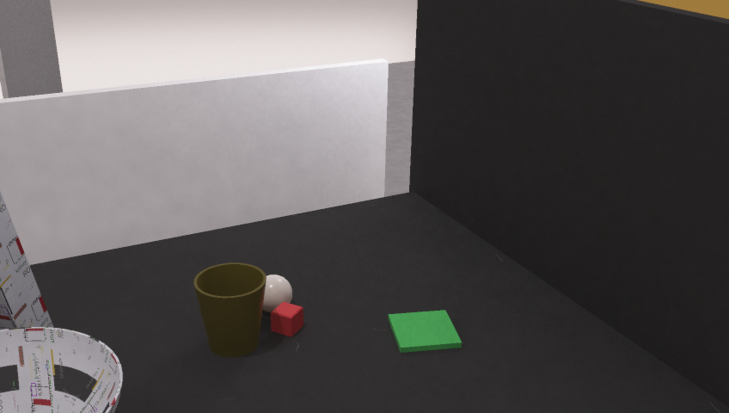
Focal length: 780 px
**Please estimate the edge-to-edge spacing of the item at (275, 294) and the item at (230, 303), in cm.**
approx. 2.6 cm

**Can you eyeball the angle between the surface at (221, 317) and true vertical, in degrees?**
approx. 8°

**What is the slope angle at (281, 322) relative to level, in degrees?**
approx. 90°

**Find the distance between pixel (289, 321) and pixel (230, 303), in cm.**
approx. 8.7 cm

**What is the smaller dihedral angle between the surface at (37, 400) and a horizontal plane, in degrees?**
approx. 52°

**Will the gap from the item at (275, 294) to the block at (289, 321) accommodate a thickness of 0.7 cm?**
no

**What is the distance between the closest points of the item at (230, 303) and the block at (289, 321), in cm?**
approx. 1.4 cm

